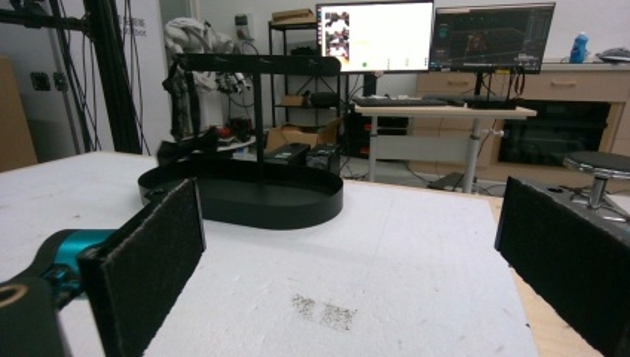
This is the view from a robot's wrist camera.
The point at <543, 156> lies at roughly 2.30 meters from the camera.
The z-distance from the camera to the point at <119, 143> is 1.36 meters.
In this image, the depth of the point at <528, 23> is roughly 1.55 meters.
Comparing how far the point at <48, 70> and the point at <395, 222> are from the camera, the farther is the point at <48, 70>.
